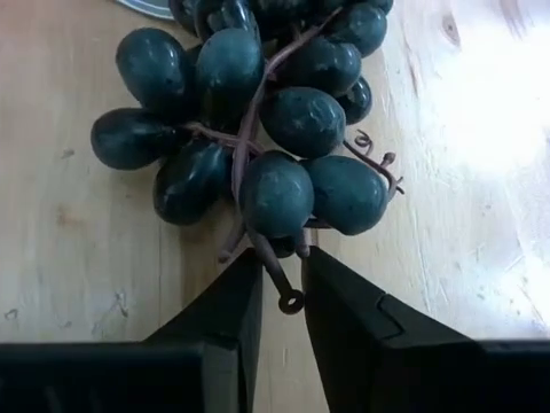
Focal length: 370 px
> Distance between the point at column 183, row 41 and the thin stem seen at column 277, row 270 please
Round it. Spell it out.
four inches
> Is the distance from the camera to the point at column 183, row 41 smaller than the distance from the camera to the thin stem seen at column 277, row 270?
no
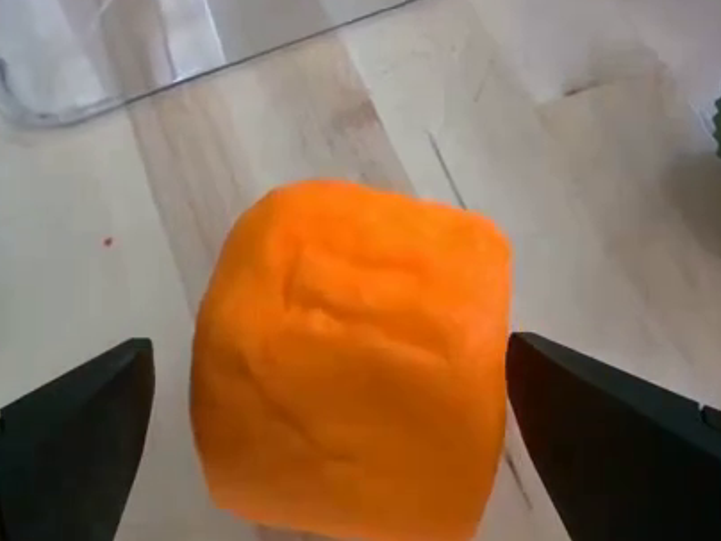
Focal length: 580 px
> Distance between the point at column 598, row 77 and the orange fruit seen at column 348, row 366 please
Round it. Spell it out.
six inches
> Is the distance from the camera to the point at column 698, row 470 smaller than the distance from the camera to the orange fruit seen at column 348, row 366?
yes
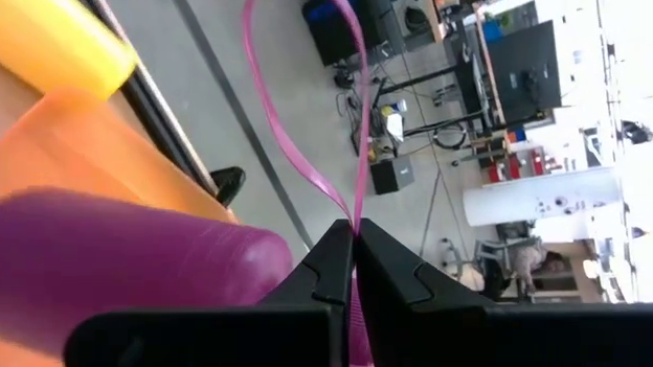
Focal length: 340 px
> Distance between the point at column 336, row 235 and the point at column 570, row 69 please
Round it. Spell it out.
two hundred six inches
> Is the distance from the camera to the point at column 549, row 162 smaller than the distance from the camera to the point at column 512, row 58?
no
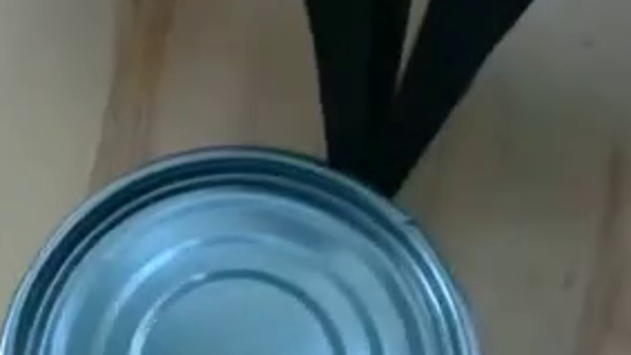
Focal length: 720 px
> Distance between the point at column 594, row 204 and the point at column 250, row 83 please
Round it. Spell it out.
three inches
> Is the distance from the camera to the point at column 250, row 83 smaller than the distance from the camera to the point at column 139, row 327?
no
